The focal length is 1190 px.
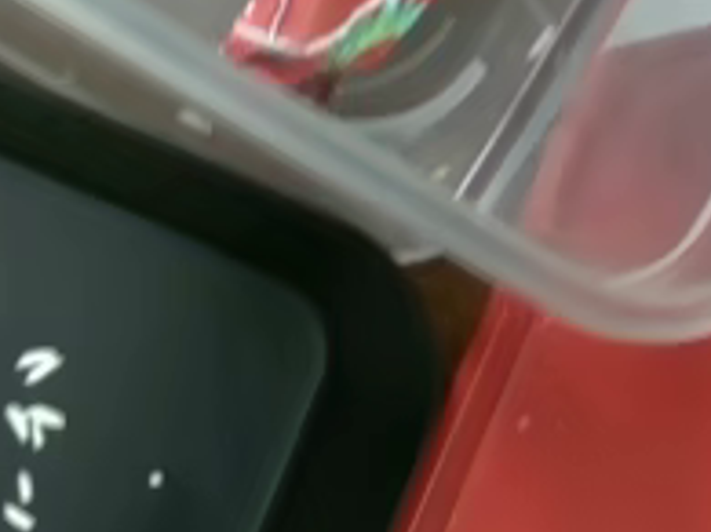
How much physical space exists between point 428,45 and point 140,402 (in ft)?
0.269

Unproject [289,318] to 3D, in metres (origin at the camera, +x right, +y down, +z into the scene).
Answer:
(-0.011, 0.009, 0.215)

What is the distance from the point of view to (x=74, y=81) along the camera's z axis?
0.656ft

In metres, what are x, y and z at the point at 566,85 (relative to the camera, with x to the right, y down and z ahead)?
(0.040, -0.034, 0.216)

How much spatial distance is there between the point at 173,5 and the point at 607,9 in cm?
7.9

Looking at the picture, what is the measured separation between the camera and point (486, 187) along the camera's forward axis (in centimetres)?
21.4

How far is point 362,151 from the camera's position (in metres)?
0.112

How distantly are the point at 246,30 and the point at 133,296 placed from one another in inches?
1.98

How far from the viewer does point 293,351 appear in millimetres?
216

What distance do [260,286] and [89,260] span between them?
30 mm

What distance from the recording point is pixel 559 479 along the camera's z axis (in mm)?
226

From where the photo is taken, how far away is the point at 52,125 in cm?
19.8

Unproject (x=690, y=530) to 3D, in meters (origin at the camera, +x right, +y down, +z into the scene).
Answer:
(0.066, 0.051, 0.231)

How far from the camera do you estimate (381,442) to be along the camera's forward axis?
0.210m

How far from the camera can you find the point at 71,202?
0.208 meters

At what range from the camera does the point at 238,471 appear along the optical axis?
21.4 centimetres

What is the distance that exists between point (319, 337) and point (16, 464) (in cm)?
5.5
